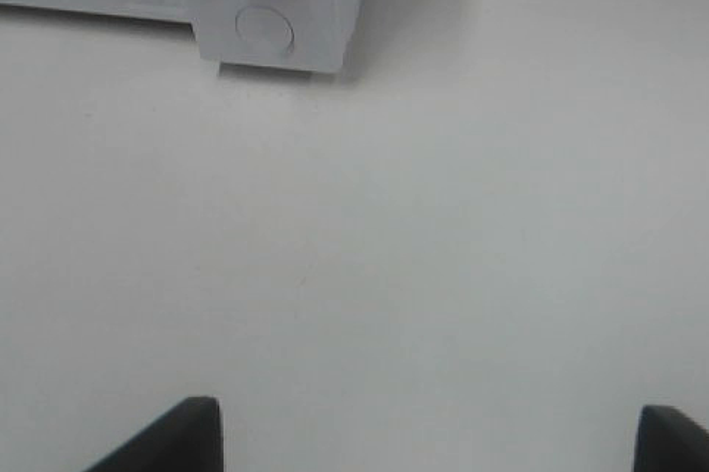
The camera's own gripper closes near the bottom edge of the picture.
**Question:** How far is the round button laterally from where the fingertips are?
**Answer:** left by 3.5 inches

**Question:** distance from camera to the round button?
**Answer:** 16.1 inches

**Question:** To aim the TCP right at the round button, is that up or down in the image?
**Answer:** up

